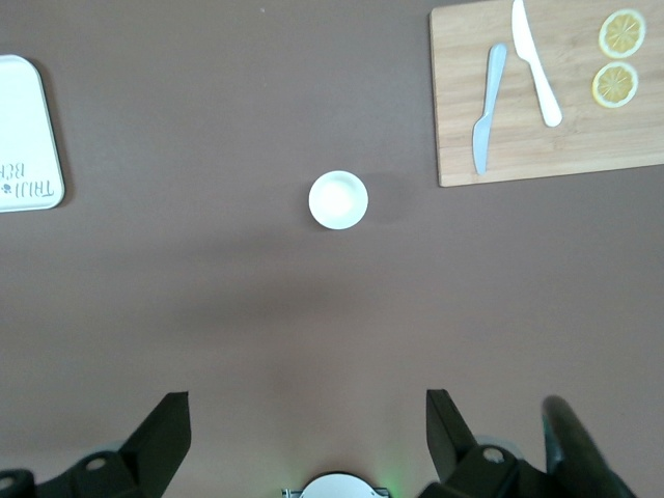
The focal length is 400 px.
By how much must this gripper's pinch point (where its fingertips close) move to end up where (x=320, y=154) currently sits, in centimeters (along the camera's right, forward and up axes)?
(-1.0, 43.1, 20.3)

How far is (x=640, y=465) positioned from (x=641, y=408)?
0.350 ft

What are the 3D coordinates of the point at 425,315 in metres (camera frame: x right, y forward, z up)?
(0.145, 0.637, -0.104)

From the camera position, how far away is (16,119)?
1.958 feet

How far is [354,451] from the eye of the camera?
0.69 metres

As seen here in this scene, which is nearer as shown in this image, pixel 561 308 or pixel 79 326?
pixel 561 308

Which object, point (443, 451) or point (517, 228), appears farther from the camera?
point (517, 228)

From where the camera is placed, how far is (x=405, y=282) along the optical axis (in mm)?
628

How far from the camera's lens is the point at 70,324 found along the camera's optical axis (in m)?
0.67

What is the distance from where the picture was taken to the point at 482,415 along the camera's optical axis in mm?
667

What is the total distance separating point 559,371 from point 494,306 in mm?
159

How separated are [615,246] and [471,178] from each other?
0.813 ft

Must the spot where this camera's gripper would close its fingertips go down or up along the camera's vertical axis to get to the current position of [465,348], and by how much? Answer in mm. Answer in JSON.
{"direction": "down", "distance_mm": 97}

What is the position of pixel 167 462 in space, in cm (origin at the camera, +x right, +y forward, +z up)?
(-5.4, 13.0, -6.9)

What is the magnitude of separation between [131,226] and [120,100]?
190 mm

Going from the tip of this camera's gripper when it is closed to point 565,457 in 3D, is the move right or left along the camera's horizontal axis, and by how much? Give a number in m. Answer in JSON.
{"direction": "right", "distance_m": 0.072}

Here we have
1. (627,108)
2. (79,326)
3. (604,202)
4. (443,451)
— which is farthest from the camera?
(79,326)

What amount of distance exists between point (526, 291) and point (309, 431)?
1.400ft

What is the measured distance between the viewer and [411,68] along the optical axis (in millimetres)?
565

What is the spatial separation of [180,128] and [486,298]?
1.752ft

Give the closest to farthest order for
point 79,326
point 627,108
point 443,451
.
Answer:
1. point 443,451
2. point 627,108
3. point 79,326

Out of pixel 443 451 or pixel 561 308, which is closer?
pixel 443 451

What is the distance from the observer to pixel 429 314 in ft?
2.09

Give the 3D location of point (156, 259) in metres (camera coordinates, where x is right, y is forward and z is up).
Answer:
(-0.284, 0.638, -0.015)

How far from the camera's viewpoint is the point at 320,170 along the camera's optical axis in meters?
0.60

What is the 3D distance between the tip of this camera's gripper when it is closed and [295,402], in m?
0.55

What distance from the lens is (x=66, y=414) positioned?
2.302ft
